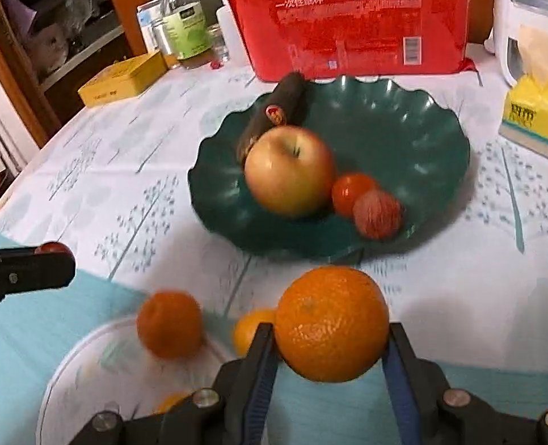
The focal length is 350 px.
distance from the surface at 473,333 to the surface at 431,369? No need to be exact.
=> 12 centimeters
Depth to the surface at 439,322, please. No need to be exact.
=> 18 centimeters
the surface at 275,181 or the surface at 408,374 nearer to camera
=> the surface at 408,374
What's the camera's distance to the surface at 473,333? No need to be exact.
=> 17 centimeters
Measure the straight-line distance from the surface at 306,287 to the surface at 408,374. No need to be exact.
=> 4 centimeters
